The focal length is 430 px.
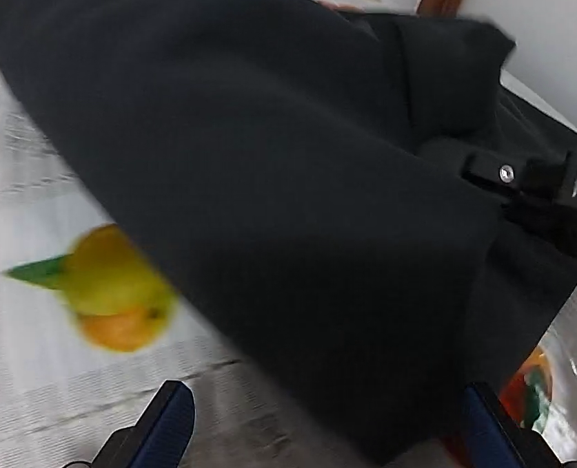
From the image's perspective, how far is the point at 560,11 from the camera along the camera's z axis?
532 mm

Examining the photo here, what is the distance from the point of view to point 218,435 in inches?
4.84

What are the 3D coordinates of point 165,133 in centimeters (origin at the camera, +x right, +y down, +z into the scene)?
(-3.9, -3.3, 12.9)

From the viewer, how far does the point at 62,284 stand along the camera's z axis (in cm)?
14.8

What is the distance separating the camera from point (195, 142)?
0.417 ft

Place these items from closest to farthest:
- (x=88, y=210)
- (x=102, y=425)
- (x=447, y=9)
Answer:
(x=102, y=425), (x=88, y=210), (x=447, y=9)

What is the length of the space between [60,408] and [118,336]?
3.4 centimetres

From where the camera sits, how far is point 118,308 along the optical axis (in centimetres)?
14.7

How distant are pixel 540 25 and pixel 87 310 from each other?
2.527 ft

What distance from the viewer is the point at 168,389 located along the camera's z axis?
104 millimetres

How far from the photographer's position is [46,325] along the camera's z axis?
5.29 inches

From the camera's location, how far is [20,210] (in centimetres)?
16.8

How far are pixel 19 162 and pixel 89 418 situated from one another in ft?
0.477

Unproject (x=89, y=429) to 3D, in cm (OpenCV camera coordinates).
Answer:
(-6.5, 6.0, 11.4)

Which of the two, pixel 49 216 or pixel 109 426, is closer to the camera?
pixel 109 426

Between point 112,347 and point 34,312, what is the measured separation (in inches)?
1.39

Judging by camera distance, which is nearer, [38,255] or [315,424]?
[315,424]

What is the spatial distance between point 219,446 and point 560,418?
0.502 ft

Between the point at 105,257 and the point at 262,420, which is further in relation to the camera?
the point at 105,257

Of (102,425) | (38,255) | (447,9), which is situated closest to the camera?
(102,425)

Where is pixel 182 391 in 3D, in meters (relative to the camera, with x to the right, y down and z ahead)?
(-0.030, 0.042, 0.107)

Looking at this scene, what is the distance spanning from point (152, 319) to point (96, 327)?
0.83 inches

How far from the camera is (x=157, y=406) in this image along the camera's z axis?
9.7 cm
